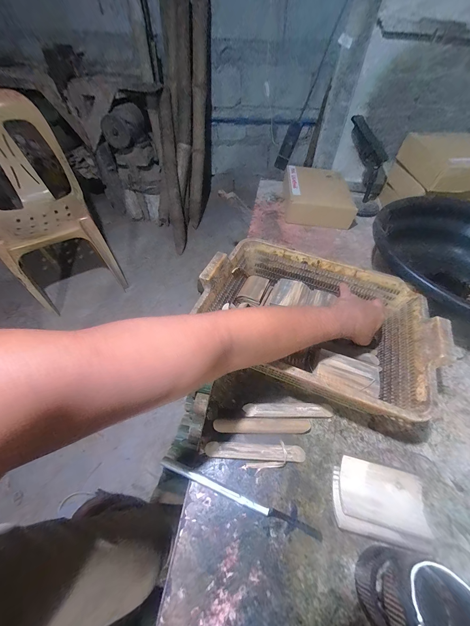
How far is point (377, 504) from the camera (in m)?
0.33
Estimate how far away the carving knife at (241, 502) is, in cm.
34.4
